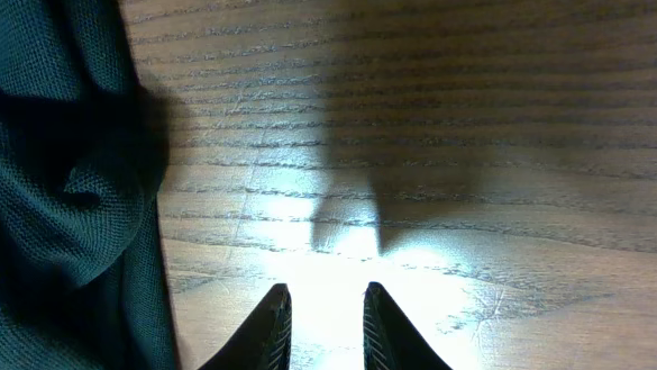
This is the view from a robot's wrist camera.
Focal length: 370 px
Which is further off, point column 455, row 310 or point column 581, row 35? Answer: point column 455, row 310
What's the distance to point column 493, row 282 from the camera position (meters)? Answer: 0.104
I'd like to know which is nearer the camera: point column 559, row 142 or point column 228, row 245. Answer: point column 559, row 142
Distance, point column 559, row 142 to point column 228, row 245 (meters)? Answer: 0.098
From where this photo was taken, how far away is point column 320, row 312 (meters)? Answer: 0.120
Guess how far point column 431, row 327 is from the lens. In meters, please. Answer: 0.114
